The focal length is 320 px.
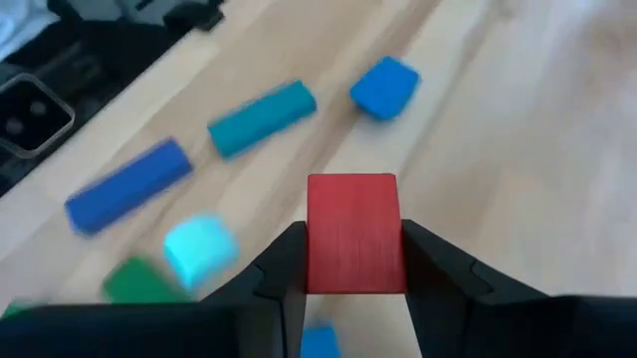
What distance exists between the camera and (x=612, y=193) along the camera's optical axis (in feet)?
0.60

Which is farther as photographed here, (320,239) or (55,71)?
(55,71)

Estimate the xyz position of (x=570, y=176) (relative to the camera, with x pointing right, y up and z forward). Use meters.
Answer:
(0.149, 0.002, 0.190)

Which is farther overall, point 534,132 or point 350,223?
point 534,132

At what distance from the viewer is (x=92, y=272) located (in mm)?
185

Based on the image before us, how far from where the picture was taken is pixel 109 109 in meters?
0.25

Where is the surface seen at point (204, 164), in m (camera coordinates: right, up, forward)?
(-0.078, 0.011, 0.217)

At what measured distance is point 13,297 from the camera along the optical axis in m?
0.18

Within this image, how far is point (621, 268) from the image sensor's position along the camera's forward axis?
16.2 centimetres

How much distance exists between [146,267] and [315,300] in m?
0.09

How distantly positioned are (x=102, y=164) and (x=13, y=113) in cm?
6.0

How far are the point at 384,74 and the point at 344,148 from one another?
57 mm

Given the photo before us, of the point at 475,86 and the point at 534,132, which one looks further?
the point at 475,86

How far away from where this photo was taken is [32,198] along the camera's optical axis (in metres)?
0.22

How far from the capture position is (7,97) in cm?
20.6

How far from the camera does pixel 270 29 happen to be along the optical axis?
11.16 inches

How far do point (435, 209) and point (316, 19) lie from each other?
201 mm
